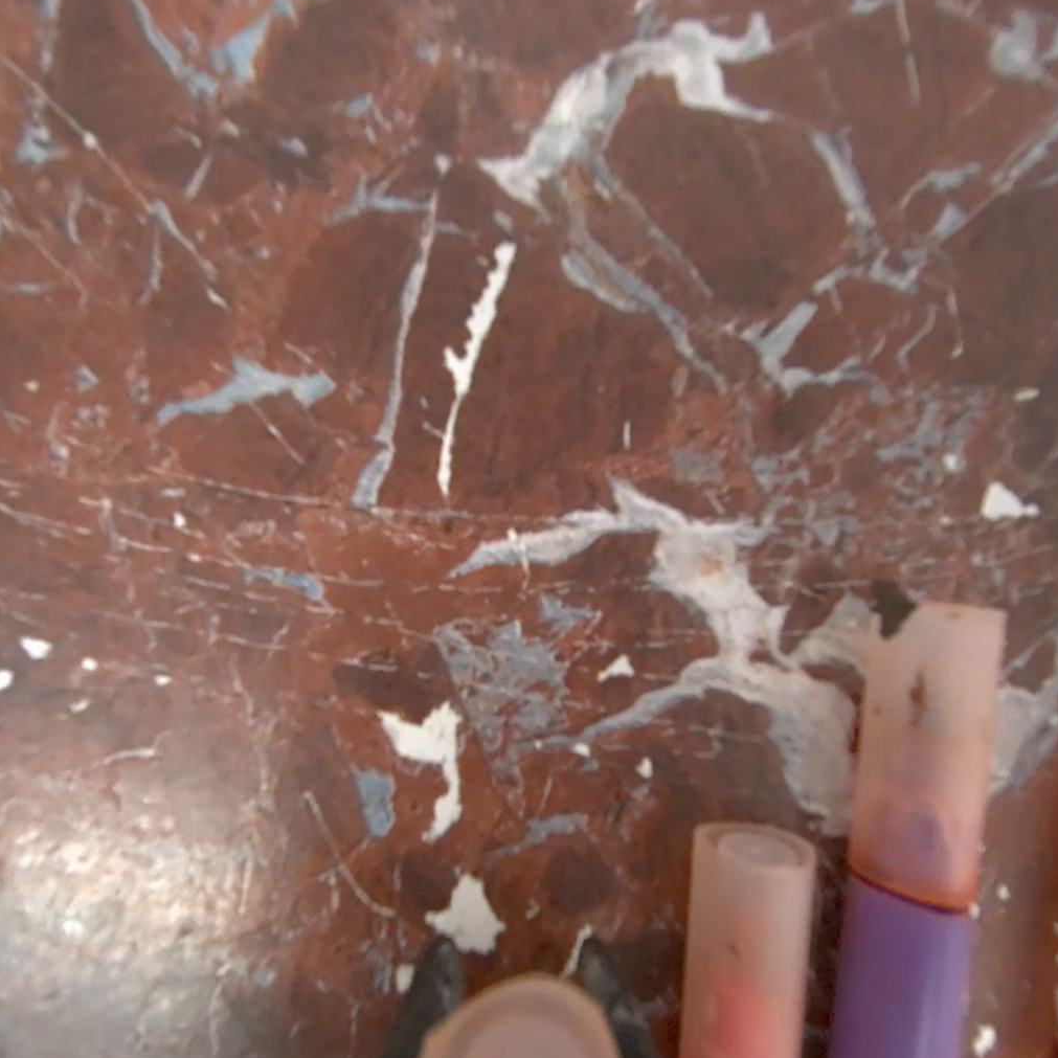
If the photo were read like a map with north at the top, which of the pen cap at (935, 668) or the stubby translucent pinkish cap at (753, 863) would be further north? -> the pen cap
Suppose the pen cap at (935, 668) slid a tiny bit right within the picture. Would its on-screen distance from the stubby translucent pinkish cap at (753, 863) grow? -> yes
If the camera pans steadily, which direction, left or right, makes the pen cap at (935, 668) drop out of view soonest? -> left
